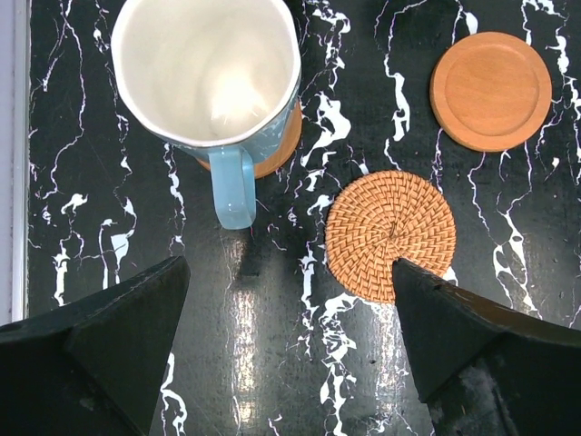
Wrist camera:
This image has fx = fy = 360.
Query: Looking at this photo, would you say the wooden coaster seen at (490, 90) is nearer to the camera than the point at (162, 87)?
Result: No
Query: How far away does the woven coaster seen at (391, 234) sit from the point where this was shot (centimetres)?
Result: 26.2 cm
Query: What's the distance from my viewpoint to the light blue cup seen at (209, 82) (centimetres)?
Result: 24.3 cm
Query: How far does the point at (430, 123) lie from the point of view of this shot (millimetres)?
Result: 270 mm
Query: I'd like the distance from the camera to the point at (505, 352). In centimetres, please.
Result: 6.9 cm
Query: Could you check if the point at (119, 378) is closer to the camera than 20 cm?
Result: Yes
